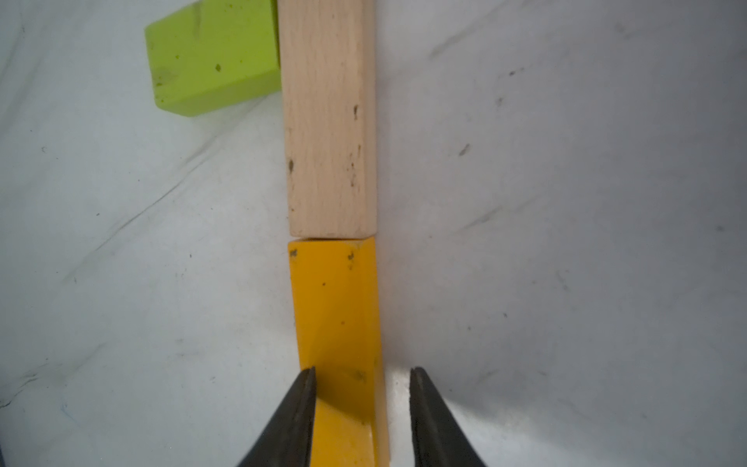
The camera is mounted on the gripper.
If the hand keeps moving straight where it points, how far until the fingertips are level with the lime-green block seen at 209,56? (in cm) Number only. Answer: 4.4
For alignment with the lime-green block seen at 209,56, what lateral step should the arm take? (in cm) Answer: 5.5 to the left
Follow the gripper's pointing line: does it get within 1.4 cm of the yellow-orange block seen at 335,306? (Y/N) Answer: N.
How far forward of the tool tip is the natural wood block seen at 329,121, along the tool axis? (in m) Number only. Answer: 0.023
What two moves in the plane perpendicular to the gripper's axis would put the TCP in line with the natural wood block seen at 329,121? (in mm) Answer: 11 to the left, 81 up
